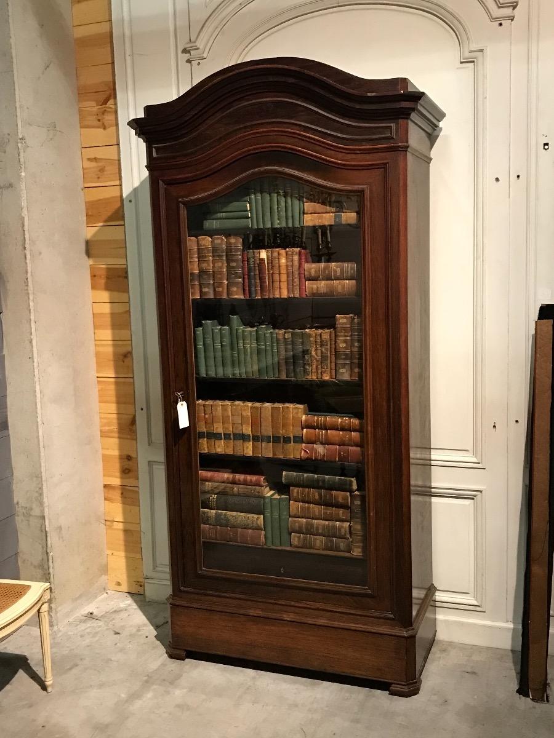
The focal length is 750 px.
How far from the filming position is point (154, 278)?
3127 mm

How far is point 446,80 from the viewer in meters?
2.65

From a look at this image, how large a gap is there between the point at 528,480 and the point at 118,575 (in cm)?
189

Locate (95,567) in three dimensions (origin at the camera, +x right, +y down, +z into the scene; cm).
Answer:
(-82, 90, 336)

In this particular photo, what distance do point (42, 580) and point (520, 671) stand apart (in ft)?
6.21

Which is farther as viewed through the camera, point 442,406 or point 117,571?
point 117,571

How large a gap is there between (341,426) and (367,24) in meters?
1.46

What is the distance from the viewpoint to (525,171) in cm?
259

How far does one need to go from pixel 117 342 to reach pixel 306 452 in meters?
1.14

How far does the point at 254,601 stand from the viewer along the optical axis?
2.69 metres

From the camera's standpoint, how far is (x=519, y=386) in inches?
106

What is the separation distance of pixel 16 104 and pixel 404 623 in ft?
7.82

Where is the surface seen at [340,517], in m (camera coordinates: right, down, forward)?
(0.22, 0.51, 2.58)

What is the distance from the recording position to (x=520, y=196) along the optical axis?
2604mm

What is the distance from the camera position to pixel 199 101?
2443 millimetres

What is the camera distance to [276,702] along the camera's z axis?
2520mm

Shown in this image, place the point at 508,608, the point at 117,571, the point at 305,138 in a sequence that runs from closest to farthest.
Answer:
1. the point at 305,138
2. the point at 508,608
3. the point at 117,571

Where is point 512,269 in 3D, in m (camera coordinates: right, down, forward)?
(0.84, -0.35, 2.65)

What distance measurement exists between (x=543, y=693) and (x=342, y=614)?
0.71 m

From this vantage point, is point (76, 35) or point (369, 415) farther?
point (76, 35)

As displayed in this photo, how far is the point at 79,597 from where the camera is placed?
3.26 metres

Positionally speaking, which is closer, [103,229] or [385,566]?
[385,566]

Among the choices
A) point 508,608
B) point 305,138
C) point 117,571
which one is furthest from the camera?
point 117,571
